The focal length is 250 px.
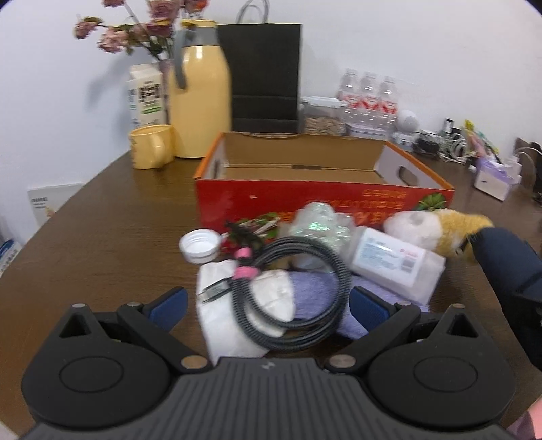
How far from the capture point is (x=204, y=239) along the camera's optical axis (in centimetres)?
25.5

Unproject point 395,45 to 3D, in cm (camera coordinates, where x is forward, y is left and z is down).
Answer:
(55.9, -38.9, -56.1)

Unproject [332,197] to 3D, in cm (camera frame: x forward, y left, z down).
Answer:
(26.1, -6.6, -3.1)

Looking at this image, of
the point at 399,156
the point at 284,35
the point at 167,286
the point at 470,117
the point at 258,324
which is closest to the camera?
the point at 258,324

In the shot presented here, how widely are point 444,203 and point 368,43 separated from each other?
59.7cm

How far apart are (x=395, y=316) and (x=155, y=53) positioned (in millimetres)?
705

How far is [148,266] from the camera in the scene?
241 mm

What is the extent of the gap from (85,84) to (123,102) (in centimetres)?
18.7

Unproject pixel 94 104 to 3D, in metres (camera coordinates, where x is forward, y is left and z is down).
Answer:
(0.633, 0.597, -0.417)

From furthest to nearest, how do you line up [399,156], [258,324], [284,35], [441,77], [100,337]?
[441,77]
[284,35]
[399,156]
[258,324]
[100,337]

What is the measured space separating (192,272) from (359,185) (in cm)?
19.3

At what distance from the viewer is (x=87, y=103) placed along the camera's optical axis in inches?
24.68

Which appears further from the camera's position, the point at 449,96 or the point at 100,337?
the point at 449,96

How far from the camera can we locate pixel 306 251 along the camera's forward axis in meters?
0.194

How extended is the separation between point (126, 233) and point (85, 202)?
16.2 cm

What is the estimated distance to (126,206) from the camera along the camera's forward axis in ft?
1.120

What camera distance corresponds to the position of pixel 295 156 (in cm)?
46.3

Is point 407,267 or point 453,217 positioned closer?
point 407,267

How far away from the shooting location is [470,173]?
58.2cm

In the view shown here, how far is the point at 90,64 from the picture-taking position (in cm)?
55.1

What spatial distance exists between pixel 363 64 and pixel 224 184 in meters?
0.659

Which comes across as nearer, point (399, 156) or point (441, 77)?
point (399, 156)

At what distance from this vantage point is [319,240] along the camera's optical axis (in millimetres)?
202
